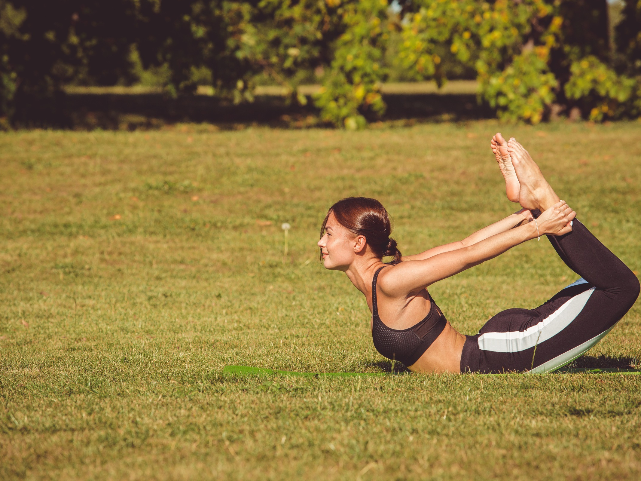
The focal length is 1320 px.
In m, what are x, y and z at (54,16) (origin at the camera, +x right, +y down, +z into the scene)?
(-6.49, -5.47, 32.35)

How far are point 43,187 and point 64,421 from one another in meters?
16.9

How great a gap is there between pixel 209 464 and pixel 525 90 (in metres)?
29.0

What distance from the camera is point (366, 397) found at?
7643 mm

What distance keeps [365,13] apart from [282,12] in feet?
8.88

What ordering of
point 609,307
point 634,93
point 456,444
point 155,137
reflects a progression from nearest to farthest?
point 456,444
point 609,307
point 155,137
point 634,93

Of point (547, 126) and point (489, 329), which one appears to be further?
point (547, 126)

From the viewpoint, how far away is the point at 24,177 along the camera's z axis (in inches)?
950

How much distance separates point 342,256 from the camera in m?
8.02

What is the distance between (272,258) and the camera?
18364mm

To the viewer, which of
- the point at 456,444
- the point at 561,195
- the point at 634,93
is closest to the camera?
the point at 456,444

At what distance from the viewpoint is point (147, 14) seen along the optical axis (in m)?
33.0

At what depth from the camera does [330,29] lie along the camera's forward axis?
1357 inches

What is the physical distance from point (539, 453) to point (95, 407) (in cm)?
268

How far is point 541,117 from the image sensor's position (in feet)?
129

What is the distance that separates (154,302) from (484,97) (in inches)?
865

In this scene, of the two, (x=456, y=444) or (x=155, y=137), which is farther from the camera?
(x=155, y=137)

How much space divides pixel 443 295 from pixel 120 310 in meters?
3.74

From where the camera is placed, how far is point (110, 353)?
1091 cm

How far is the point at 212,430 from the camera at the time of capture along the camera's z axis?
6.69m

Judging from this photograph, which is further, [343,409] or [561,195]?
[561,195]

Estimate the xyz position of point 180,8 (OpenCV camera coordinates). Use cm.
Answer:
(-346, -574, 3280)

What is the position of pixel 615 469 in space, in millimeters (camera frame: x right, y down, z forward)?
(1265, 982, 5664)
